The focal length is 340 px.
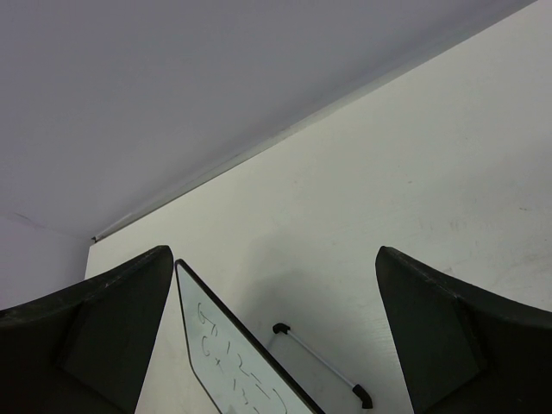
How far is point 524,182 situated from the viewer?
1.127ft

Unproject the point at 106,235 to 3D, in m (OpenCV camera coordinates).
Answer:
(-0.453, 0.081, 0.913)

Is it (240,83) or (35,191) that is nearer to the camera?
(240,83)

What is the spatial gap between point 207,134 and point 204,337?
0.358 meters

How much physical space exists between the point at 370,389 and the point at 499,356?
352 mm

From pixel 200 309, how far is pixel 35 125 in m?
0.432

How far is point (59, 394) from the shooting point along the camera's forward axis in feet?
0.243

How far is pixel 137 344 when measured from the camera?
11.3cm

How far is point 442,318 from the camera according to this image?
89mm

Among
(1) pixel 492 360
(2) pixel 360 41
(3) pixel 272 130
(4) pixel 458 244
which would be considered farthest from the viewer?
(3) pixel 272 130

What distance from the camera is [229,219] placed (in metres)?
0.603

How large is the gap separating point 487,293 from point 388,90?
0.460 metres

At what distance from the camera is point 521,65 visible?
0.386m

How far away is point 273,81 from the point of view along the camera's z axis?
0.521 metres

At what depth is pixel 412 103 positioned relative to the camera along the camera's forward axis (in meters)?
0.457

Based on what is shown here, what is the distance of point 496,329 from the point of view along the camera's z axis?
6.6cm

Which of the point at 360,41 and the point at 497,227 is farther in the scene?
the point at 360,41

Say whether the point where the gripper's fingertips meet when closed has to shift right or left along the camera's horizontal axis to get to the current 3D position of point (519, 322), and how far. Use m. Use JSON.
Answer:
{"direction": "right", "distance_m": 0.049}

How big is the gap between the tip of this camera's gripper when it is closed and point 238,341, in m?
0.212

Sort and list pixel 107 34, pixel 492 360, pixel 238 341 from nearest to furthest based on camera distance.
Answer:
pixel 492 360 → pixel 238 341 → pixel 107 34

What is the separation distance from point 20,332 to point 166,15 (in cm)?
44.1

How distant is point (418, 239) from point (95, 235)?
0.883m

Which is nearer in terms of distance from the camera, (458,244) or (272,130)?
(458,244)

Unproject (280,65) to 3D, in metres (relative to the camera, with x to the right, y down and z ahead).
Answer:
(0.010, -0.205, 0.495)

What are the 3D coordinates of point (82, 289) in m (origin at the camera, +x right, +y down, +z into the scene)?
(-0.054, 0.023, 0.094)

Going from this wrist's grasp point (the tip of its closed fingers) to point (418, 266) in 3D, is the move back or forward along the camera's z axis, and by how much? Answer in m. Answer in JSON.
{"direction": "back", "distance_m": 0.037}

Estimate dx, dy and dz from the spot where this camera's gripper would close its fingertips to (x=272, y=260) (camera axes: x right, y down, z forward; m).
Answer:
(0.000, 0.063, 0.363)
